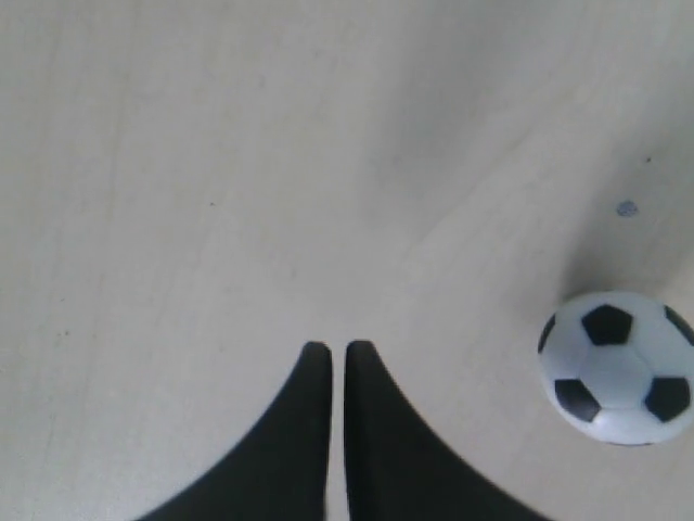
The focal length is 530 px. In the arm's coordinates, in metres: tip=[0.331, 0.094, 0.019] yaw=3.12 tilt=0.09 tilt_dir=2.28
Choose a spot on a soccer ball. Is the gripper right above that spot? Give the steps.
Soccer ball: at (617, 368)
Where the gripper would land: (337, 324)
Gap right in the image: about 0.056 m
Gap up in the image: about 0.010 m (as if seen from straight overhead; perspective puts the point's pixel below the landing spot)
Image right, in the arm's axes = (cos(yaw), sin(yaw)) = (cos(3.12), sin(3.12)) = (-1.000, 0.022)
Image up, in the arm's axes = (-sin(yaw), cos(yaw)) = (-0.022, -1.000)
Move = gap right * image right + gap up * image up = 0.056 * (-1.000, 0.022) + 0.010 * (-0.022, -1.000) = (-0.056, -0.009) m
Goal = tip + move = (0.331, 0.094) + (-0.056, -0.009) = (0.275, 0.085) m
Distance to move = sqrt((-0.056)^2 + (-0.009)^2) = 0.057 m
Lined up (within 0.02 m)? 0.057 >= 0.02, so no
